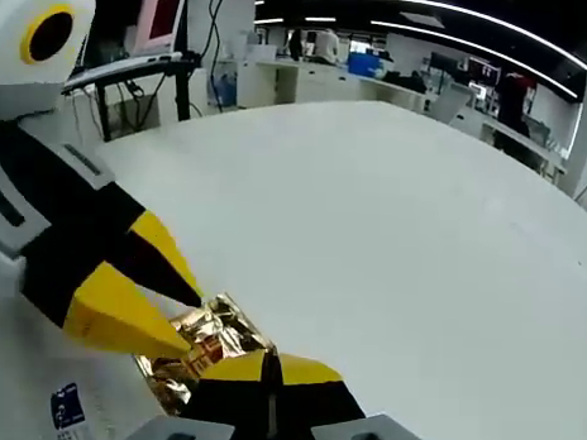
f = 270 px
How far is the spot at pixel <453, 215> away from the spot at pixel <168, 316>, in metres? Answer in a sentence. -> I'd say 0.28 m.
Estimate the distance from the camera to the spot at pixel <256, 67>. Use metres. Tell me briefly. -> Roughly 3.03 m from the viewpoint.
Judging from the image, how far is the spot at pixel <163, 192> from the spot at pixel <240, 75>, in metres? Tell me briefly. -> Estimated: 3.38 m.
What is the depth value of the spot at pixel <453, 215>, in metres? Answer in a sentence. -> It's 0.26 m away.
Is the spot at pixel <168, 316> less than 0.07 m away from where the picture was taken? (yes/no) -> No.
distance from camera to the spot at pixel <284, 24>, in metres? Answer in a sentence. -> The depth is 4.40 m.
